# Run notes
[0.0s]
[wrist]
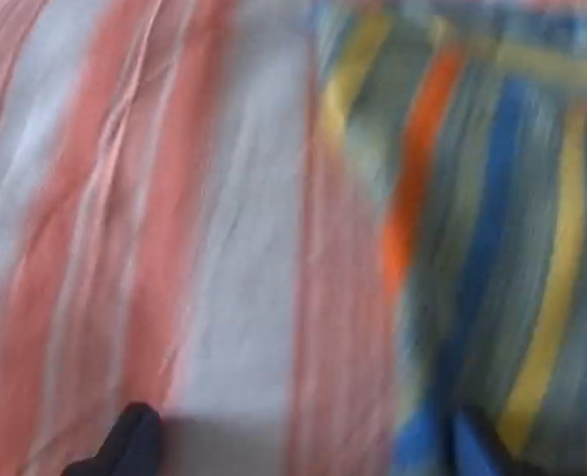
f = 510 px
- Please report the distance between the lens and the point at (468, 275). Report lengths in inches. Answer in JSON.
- {"estimate_in": 4.8}
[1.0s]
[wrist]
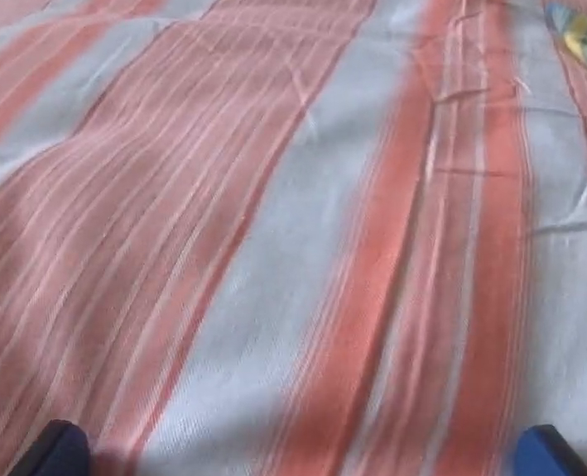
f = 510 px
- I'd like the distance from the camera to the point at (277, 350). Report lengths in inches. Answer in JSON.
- {"estimate_in": 4.3}
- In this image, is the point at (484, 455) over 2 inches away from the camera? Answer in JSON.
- {"estimate": true}
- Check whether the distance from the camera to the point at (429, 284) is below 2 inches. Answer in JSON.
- {"estimate": false}
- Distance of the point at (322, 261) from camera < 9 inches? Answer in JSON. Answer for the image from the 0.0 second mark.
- {"estimate": true}
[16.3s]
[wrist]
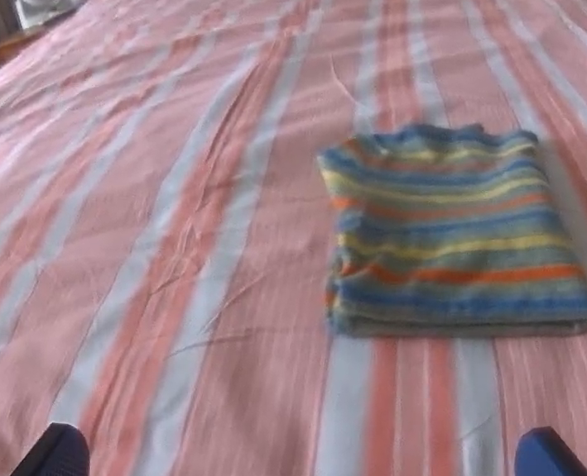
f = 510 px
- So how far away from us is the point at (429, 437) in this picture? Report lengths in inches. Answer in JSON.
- {"estimate_in": 10.6}
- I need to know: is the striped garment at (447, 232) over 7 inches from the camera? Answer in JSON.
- {"estimate": true}
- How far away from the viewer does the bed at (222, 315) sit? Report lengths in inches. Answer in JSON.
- {"estimate_in": 13.9}
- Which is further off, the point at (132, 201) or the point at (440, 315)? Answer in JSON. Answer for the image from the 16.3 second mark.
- {"estimate": "point at (132, 201)"}
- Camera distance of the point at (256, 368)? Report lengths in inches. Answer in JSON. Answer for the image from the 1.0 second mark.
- {"estimate_in": 4.2}
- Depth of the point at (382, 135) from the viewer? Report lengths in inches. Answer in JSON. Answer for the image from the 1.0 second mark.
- {"estimate_in": 6.5}
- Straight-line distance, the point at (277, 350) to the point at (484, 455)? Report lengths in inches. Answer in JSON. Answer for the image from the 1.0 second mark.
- {"estimate_in": 2.0}
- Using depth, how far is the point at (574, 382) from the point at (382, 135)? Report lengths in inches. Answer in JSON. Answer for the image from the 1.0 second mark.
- {"estimate_in": 3.9}
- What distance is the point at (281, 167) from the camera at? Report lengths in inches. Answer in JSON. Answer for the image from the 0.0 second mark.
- {"estimate_in": 5.4}
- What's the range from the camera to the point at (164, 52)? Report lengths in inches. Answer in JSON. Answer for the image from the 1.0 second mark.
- {"estimate_in": 7.8}
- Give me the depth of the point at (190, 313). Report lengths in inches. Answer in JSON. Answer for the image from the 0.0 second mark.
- {"estimate_in": 4.5}
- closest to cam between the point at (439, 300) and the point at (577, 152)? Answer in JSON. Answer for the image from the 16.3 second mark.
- {"estimate": "point at (439, 300)"}
